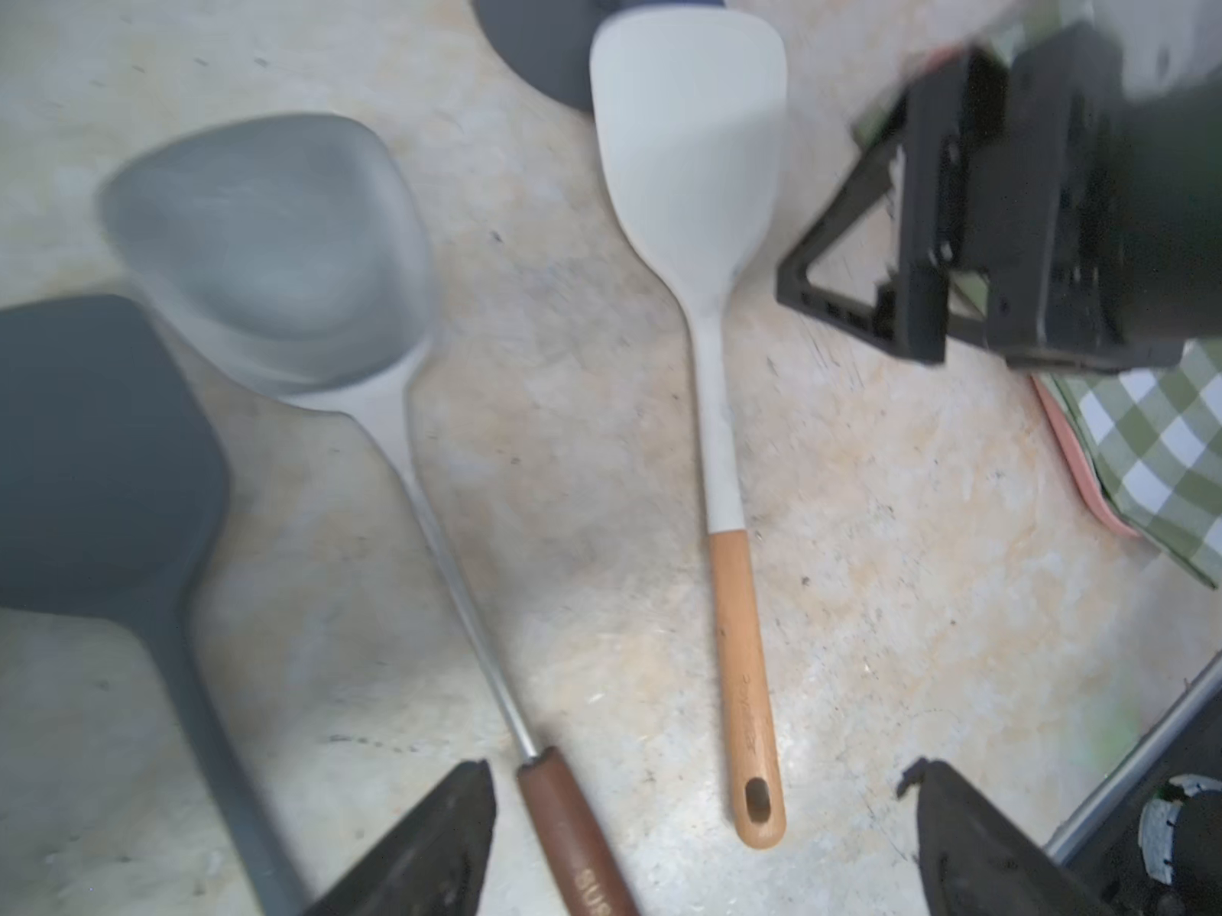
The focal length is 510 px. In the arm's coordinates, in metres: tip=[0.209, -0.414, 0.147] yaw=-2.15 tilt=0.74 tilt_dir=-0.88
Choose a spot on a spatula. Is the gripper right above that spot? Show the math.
Spatula: at (687, 68)
Going straight down, the gripper lands at: (607, 684)
Offset right in the picture ~ 0.025 m
Offset up in the picture ~ 0.266 m
Picture right, in the arm's axes = (cos(yaw), sin(yaw)) = (cos(-2.15), sin(-2.15)) = (-0.547, -0.837)
Picture up, in the arm's axes = (-sin(yaw), cos(yaw)) = (0.837, -0.547)
Move = offset right * picture right + offset up * picture up = 0.025 * (-0.547, -0.837) + 0.266 * (0.837, -0.547) = (0.209, -0.166) m
Goal = tip + move = (0.209, -0.414) + (0.209, -0.166) = (0.418, -0.580) m
Length of the move = sqrt(0.209**2 + (-0.166)**2) = 0.267 m
Lined up (within 0.02 m)? 0.267 >= 0.02, so no
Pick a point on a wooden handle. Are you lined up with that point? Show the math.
Wooden handle: at (758, 807)
Going straight down, the gripper lands at: (607, 684)
Offset right in the picture ~ 0.062 m
Offset up in the picture ~ -0.047 m
Picture right, in the arm's axes = (cos(yaw), sin(yaw)) = (cos(-2.15), sin(-2.15)) = (-0.547, -0.837)
Picture up, in the arm's axes = (-sin(yaw), cos(yaw)) = (0.837, -0.547)
Move = offset right * picture right + offset up * picture up = 0.062 * (-0.547, -0.837) + (-0.047) * (0.837, -0.547) = (-0.073, -0.026) m
Goal = tip + move = (0.209, -0.414) + (-0.073, -0.026) = (0.136, -0.440) m
Length of the move = sqrt((-0.073)**2 + (-0.026)**2) = 0.077 m
Lined up (within 0.02 m)? 0.077 >= 0.02, so no
